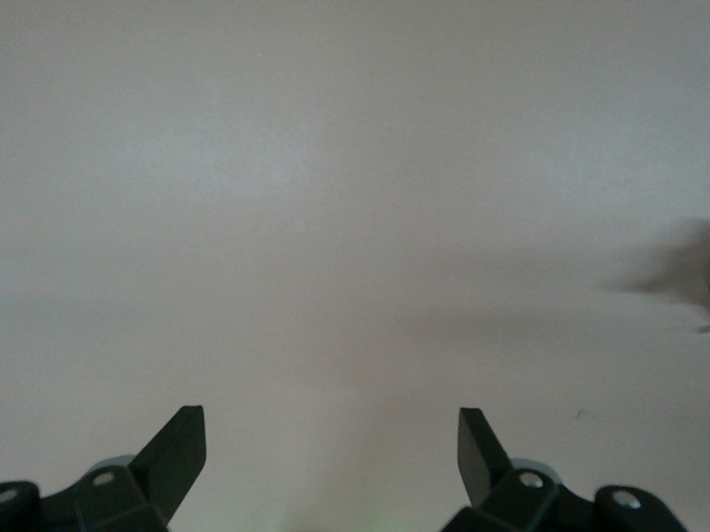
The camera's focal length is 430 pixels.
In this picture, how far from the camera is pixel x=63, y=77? 57.2 centimeters
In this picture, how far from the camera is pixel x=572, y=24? 54.8 centimeters
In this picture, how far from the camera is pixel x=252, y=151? 58.2 centimeters
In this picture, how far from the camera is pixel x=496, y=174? 58.0 centimeters
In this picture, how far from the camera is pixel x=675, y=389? 61.9 centimeters
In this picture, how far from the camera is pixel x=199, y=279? 61.2 centimeters
